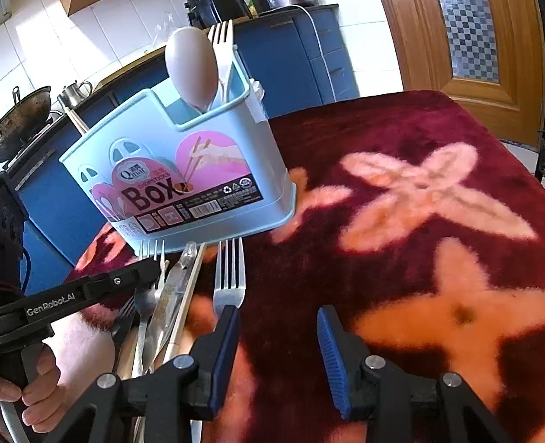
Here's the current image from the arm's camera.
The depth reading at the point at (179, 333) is 15.5 centimeters.
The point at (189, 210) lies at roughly 21.2 centimeters from the camera.
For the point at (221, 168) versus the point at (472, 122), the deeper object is the point at (472, 122).
